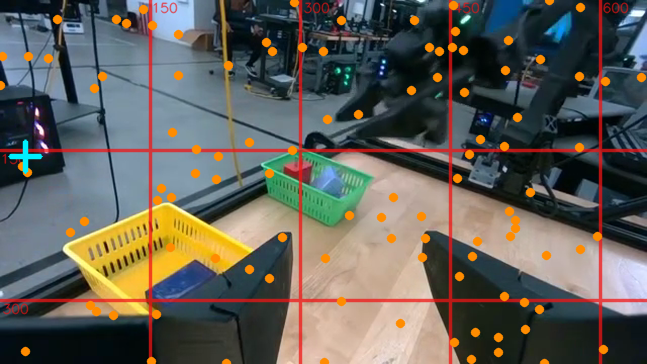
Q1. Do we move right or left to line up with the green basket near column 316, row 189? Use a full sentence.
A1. With the gripper as reference, the green basket near column 316, row 189 sits to the left.

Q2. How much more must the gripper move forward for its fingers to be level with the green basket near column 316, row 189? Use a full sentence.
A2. The approach depth from the fingertips to the green basket near column 316, row 189 is about 35.2 centimeters.

